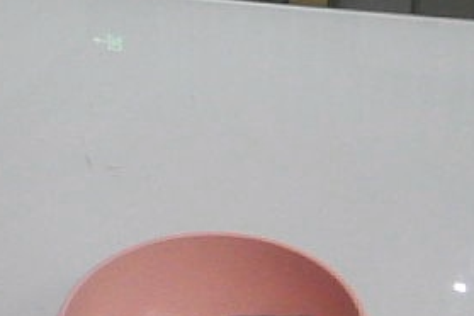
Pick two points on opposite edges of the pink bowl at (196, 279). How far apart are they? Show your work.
Actual size ≈ 13.7 cm
Edge pixels: (60, 312), (356, 298)
Size in the image = √((356 - 60)² + (312 - 298)²) = 296 px
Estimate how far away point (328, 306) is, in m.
0.41
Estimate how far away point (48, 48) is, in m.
0.81
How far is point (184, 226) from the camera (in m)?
0.54
